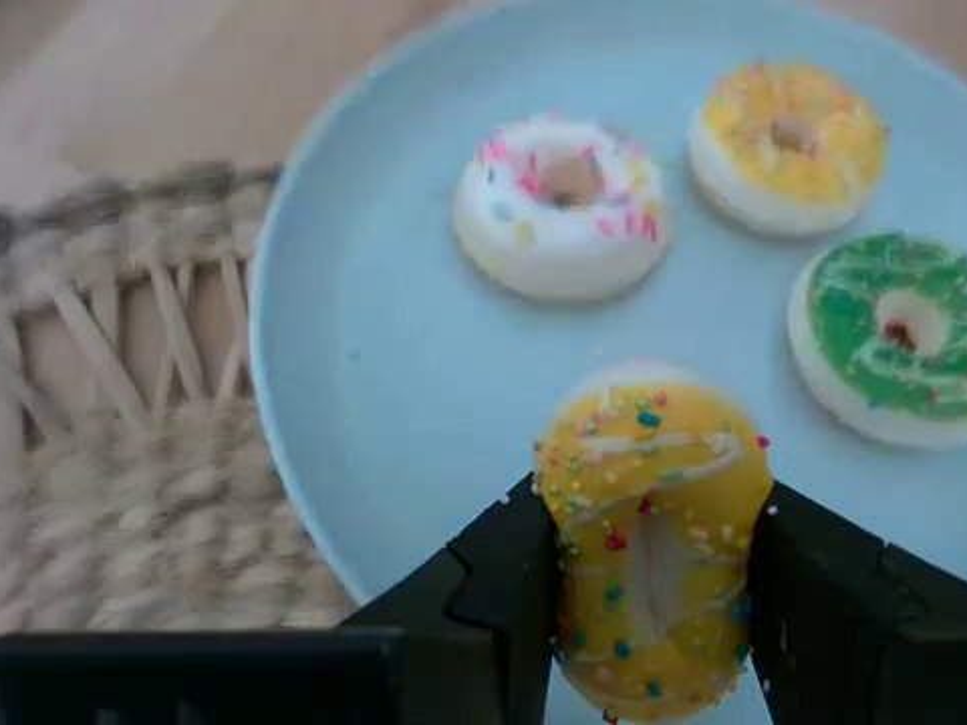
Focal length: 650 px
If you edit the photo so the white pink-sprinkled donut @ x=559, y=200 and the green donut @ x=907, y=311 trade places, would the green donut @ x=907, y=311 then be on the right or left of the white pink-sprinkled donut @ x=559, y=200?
Left.
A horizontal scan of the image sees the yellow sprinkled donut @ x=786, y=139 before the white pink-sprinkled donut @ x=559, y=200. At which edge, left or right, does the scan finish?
Left.
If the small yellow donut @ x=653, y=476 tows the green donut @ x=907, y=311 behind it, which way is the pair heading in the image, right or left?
Left.
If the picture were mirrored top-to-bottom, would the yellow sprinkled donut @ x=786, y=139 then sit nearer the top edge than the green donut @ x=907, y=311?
No.
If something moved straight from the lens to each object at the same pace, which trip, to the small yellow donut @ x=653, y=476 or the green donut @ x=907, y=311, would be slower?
The green donut.
